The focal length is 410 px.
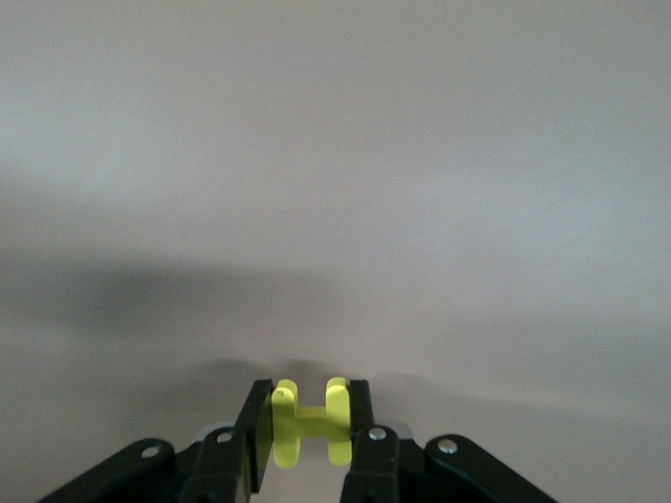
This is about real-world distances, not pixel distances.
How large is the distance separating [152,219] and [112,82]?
7.4 cm

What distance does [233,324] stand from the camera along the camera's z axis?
0.659ft

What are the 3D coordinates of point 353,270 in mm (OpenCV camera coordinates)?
(8, 9, 200)

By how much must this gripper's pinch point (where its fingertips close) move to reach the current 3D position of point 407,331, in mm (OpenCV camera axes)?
(45, -21, 35)

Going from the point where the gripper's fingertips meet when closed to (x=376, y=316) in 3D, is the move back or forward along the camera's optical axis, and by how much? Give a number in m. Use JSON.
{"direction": "forward", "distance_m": 0.036}

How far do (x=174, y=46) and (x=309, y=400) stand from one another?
191mm

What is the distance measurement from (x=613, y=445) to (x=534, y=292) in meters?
0.084

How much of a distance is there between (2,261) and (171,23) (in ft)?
0.486

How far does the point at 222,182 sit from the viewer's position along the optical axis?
0.202 metres

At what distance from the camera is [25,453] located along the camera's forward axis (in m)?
0.201

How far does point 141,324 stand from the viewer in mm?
202

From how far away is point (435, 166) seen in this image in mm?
201

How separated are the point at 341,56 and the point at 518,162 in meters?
0.103

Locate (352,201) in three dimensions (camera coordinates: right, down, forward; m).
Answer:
(0.007, -0.025, 0.201)

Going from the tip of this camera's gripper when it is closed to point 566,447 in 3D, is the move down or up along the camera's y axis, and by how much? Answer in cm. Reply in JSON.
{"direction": "down", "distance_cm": 3.6}

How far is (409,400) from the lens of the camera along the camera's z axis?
19.8 cm

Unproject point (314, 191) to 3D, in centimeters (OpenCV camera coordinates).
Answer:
(-1.2, -3.1, 20.1)

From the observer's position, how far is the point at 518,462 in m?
0.196

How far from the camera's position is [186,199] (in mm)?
203

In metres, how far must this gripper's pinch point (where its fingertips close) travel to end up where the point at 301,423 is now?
0.017

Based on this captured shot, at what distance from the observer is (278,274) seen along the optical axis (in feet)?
0.659

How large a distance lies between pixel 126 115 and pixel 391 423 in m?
0.203
